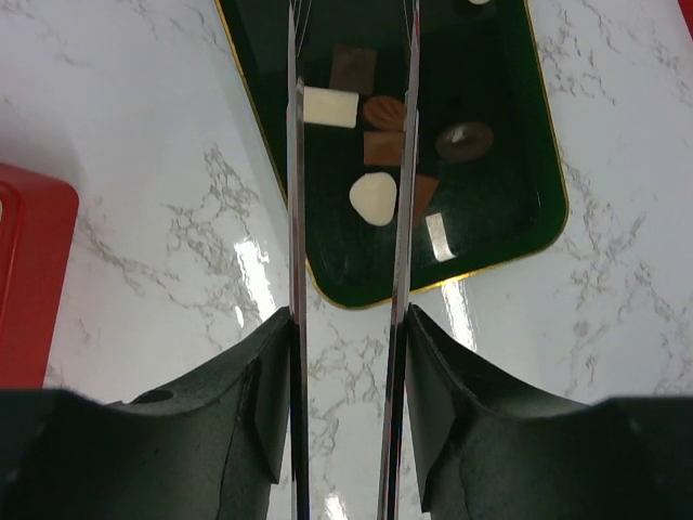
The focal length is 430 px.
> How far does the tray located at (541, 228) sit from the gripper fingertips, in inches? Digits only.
8.1
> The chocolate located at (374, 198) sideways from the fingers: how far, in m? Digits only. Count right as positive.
+0.016
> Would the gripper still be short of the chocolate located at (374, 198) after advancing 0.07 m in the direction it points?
yes
